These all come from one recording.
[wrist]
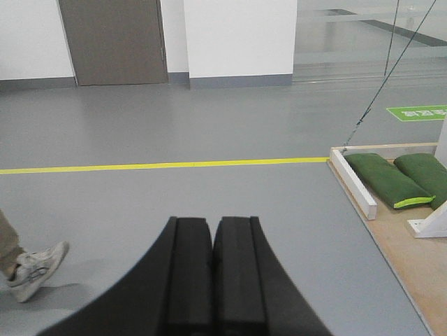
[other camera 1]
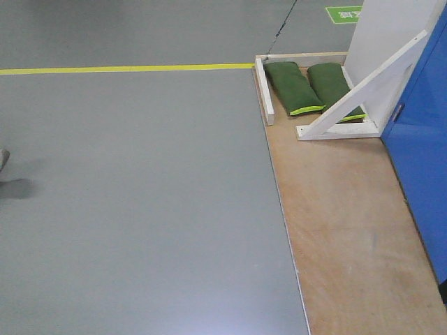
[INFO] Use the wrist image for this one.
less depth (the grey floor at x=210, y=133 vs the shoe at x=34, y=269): The shoe.
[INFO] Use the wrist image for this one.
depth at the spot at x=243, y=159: 1.99 m.
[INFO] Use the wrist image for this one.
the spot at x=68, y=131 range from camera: 2.51 m.
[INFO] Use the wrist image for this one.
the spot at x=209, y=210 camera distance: 1.59 m.
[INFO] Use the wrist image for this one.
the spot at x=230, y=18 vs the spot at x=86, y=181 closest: The spot at x=86, y=181.
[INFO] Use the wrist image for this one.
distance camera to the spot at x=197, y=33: 3.00 m.
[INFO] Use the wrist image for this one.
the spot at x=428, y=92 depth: 2.81 m.
